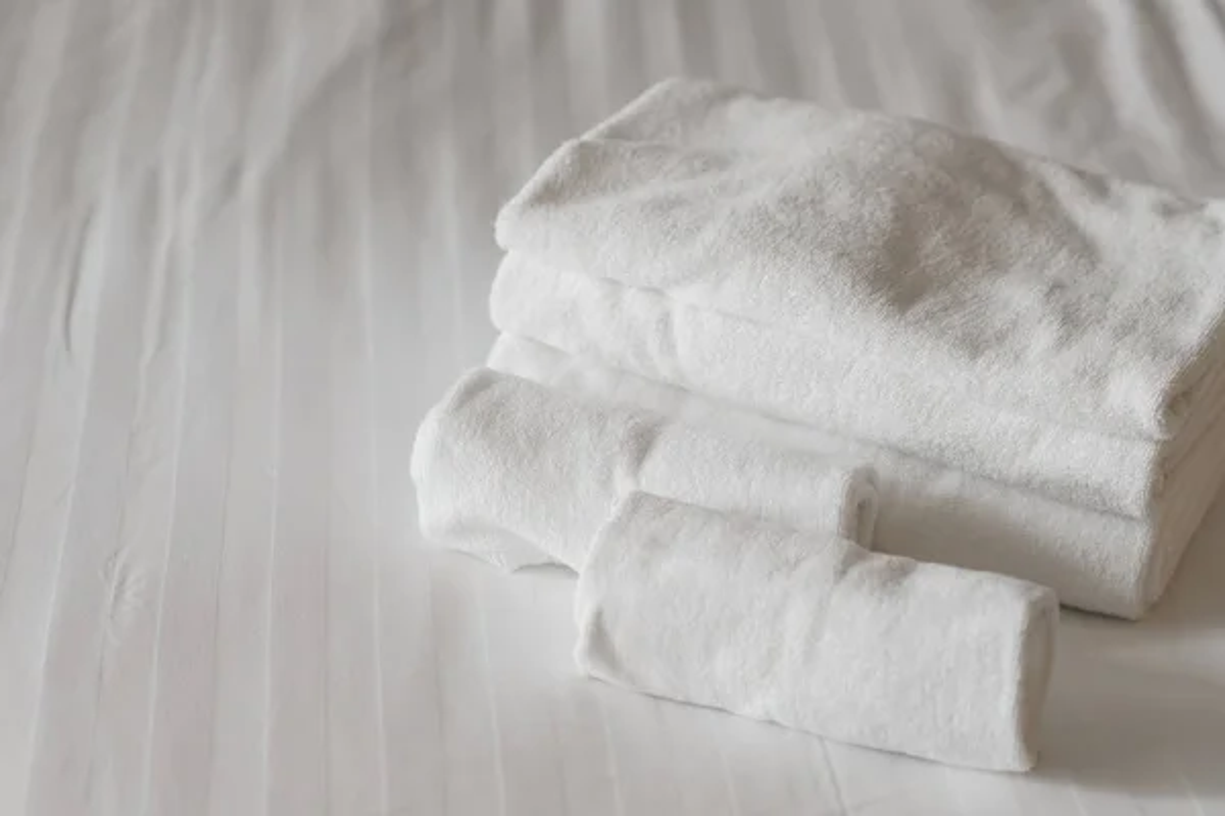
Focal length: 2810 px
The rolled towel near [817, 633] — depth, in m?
1.19
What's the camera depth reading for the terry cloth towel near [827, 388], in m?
1.30
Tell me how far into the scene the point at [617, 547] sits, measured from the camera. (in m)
1.23
